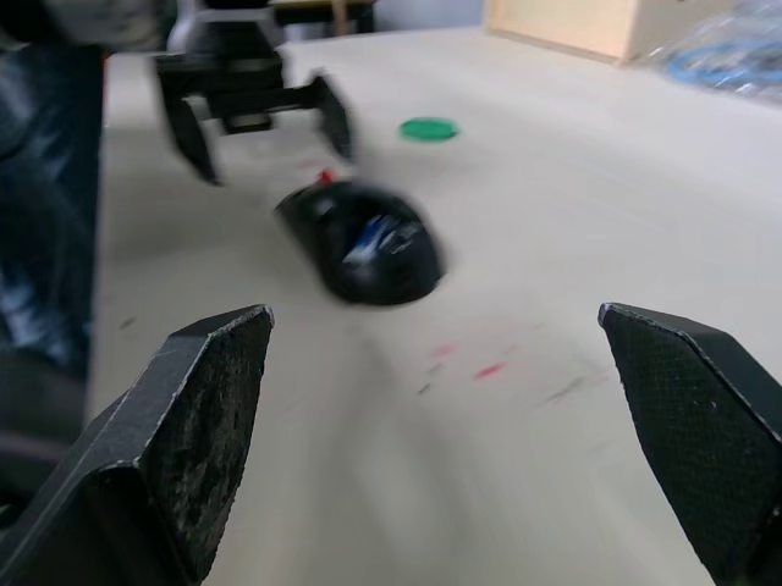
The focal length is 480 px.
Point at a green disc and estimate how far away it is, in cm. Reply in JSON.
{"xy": [419, 128], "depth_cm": 41.4}
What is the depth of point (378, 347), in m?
0.197
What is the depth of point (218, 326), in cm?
7.8
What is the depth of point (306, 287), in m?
0.234
